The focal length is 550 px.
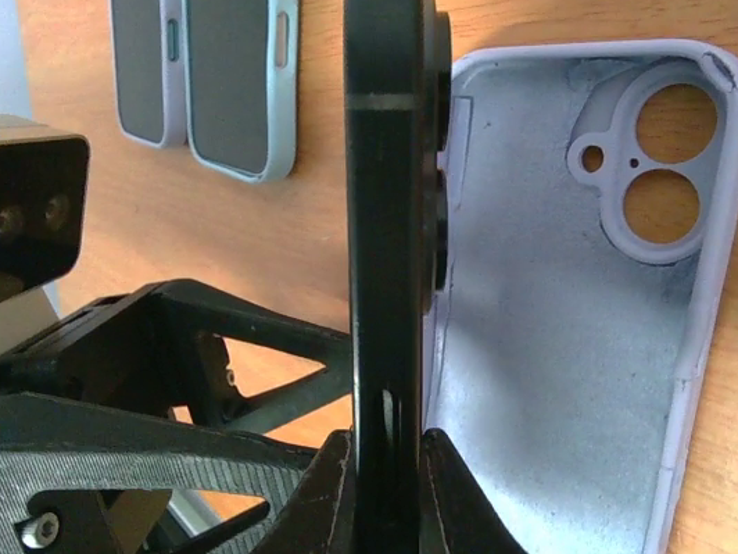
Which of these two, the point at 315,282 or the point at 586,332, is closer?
the point at 586,332

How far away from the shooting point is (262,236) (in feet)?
0.818

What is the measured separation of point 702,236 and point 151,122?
261 millimetres

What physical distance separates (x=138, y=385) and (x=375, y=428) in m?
0.145

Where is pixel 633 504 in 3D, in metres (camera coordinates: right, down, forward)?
(0.066, 0.057, 0.135)

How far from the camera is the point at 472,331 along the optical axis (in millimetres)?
166

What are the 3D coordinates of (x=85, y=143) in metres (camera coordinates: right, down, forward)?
(-0.083, -0.039, 0.159)

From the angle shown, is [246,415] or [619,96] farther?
[246,415]

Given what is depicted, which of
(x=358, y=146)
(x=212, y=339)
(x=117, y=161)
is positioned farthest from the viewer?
(x=117, y=161)

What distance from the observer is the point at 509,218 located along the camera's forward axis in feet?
0.484

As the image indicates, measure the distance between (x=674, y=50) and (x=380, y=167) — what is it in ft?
0.269

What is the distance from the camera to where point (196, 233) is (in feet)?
0.987

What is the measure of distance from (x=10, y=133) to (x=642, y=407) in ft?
0.553

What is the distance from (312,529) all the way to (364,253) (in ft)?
0.103

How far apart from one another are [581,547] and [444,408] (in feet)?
0.183

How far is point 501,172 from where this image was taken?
0.146 metres

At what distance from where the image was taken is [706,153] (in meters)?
0.108

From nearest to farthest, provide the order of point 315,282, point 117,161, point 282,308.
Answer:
1. point 315,282
2. point 282,308
3. point 117,161

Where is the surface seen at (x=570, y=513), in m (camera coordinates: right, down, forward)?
(0.056, 0.065, 0.150)

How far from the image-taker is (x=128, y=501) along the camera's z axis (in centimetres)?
16.7

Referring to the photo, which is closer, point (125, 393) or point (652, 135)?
point (652, 135)

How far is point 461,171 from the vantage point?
15.6 cm

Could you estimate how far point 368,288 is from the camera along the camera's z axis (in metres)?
0.064
